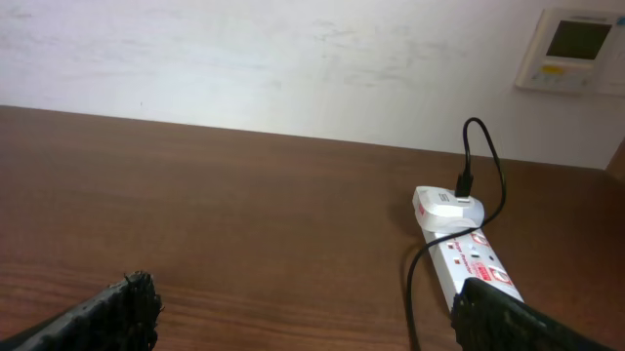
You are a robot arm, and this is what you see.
* **nearer the camera, the spot at pixel (365, 301) or the spot at pixel (86, 205):** The spot at pixel (365, 301)
* **depth order the spot at pixel (521, 199) vs the spot at pixel (354, 232) - farther:** The spot at pixel (521, 199)
* **est. distance the spot at pixel (23, 177) to the spot at pixel (86, 205):** 12.3 cm
